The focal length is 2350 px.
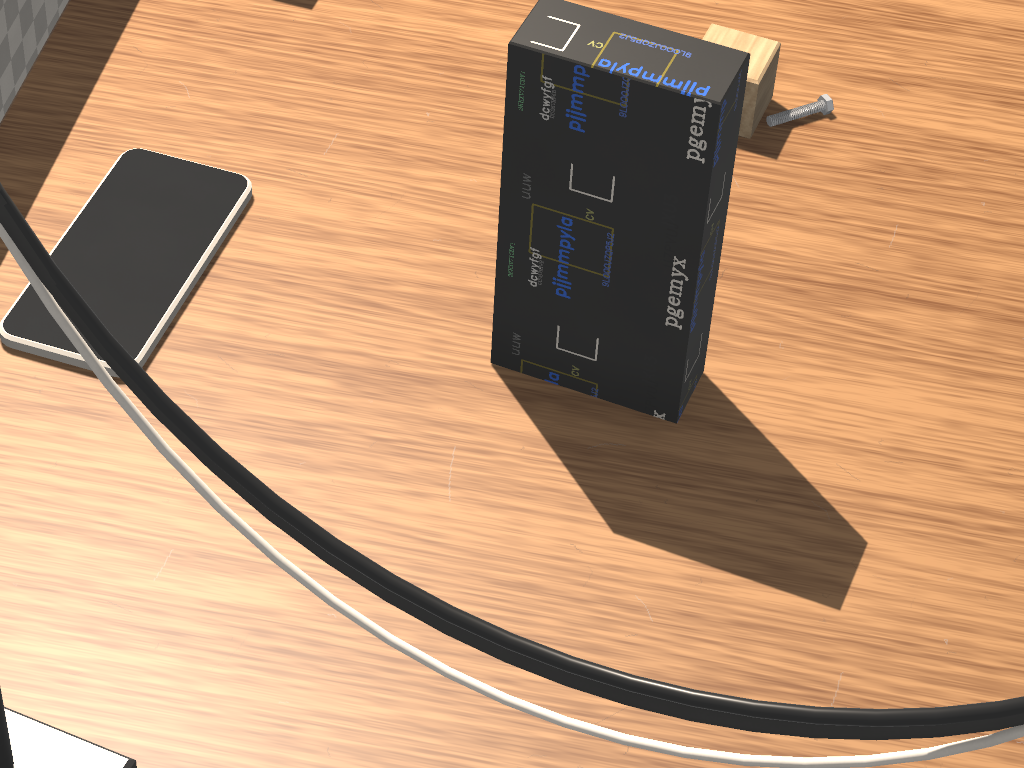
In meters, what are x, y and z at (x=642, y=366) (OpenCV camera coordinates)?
(0.058, -0.008, 1.054)

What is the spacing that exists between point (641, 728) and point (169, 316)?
308mm

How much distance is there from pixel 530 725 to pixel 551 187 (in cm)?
22.8

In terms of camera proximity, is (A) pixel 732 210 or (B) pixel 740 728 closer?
(B) pixel 740 728

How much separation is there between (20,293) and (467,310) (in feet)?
0.693

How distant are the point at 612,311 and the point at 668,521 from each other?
0.096 metres

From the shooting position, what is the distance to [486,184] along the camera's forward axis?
1182 millimetres

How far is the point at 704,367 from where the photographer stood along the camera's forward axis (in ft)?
3.599

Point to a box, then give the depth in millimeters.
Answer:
(613, 204), 996 millimeters

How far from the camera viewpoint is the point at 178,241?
1129 mm

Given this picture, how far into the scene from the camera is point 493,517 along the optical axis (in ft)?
3.366

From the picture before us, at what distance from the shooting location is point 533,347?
1.073 metres

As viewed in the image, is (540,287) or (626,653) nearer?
(626,653)

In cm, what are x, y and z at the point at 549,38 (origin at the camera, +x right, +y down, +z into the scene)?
(1.5, -14.1, 96.3)

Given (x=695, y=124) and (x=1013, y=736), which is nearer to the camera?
(x=1013, y=736)

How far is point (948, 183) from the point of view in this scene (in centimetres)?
119.9

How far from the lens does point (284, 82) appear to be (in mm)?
1231

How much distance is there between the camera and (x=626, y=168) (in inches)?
38.57

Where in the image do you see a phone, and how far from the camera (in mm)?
(134,253), 1122 mm
